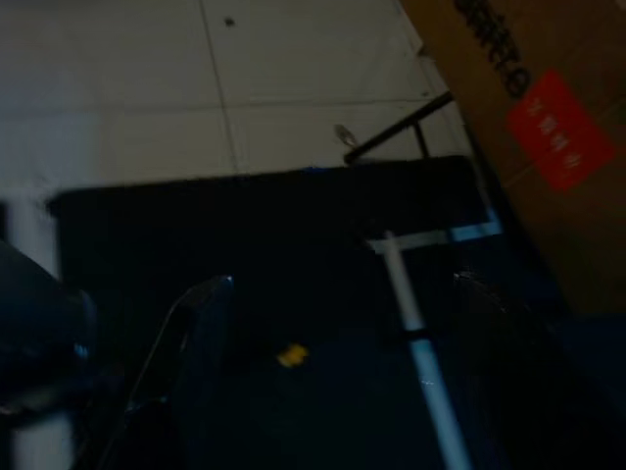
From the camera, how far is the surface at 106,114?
88.0 centimetres.
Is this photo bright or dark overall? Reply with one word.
Dark
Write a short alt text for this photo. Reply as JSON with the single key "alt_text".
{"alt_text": "Dim, blurry view down at a dark surface with a small yellow item and a pale stick on it, next to a cardboard box and a pale tiled floor."}
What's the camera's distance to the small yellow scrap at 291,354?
70.7 centimetres.
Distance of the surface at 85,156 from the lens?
82.4 centimetres.
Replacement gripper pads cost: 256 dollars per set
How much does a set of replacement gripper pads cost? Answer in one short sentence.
A set of replacement gripper pads costs 256 dollars.
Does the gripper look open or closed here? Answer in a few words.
It looks open.
